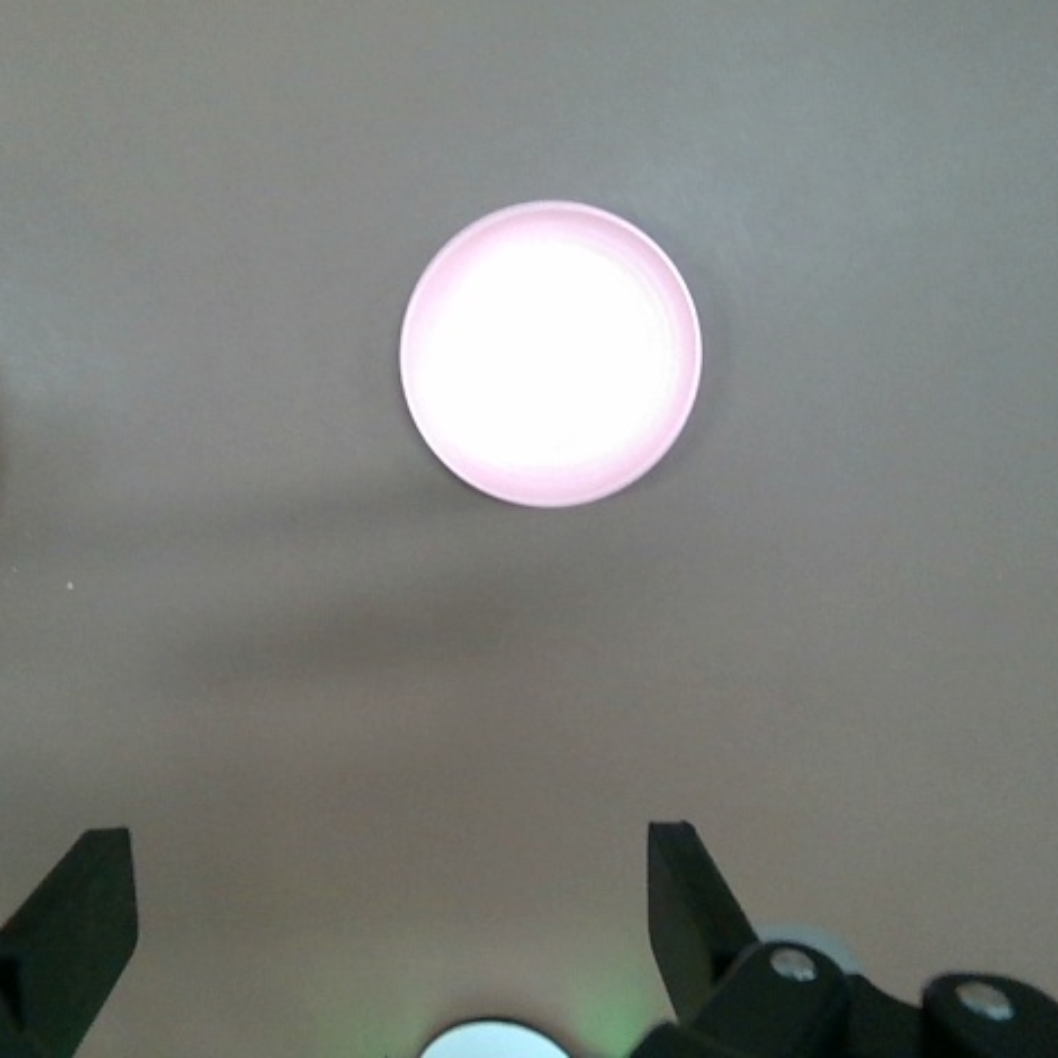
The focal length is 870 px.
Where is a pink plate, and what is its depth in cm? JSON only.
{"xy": [550, 354], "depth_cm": 58.3}
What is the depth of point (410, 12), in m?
0.562
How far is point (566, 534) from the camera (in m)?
0.617
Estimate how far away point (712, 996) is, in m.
0.102
